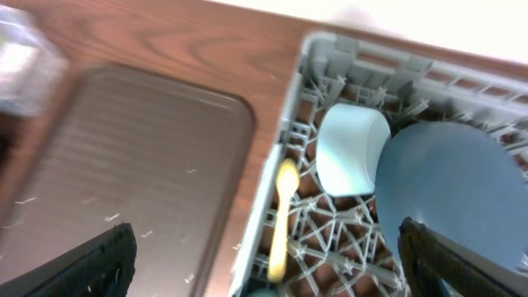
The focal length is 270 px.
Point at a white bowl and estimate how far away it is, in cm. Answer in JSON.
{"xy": [355, 130], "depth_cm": 29.4}
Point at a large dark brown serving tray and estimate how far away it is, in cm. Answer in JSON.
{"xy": [140, 165], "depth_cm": 39.9}
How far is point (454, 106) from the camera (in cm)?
39.0
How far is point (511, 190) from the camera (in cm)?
30.0
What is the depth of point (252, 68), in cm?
44.5
